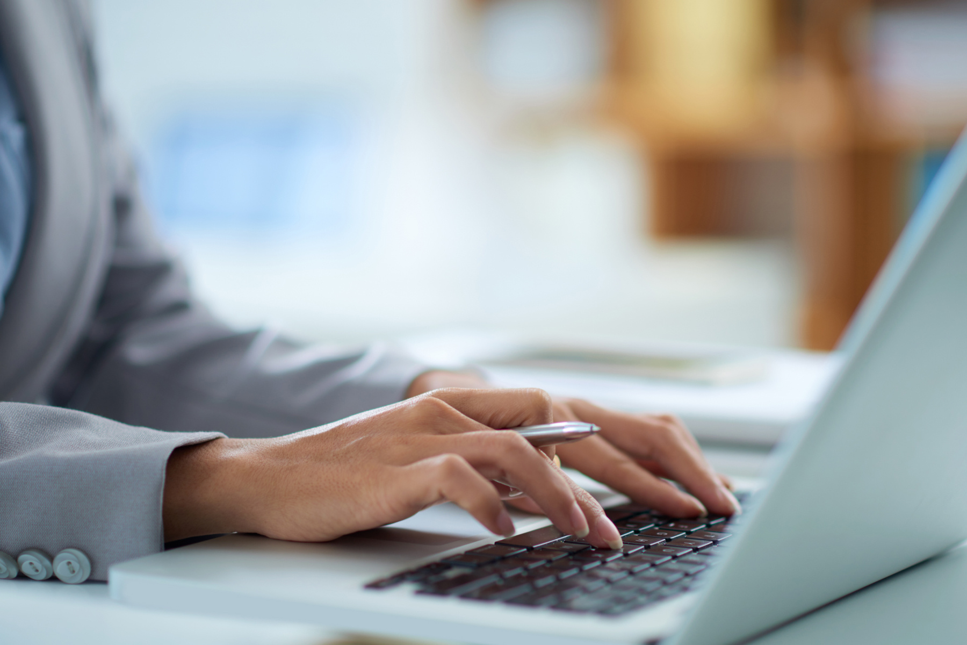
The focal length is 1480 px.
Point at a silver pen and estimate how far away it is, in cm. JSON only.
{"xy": [556, 432], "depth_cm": 74.7}
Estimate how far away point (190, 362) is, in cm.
106.6
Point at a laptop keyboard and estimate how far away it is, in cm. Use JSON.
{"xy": [580, 565], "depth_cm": 69.0}
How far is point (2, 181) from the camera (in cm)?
96.6
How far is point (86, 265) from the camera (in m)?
1.034
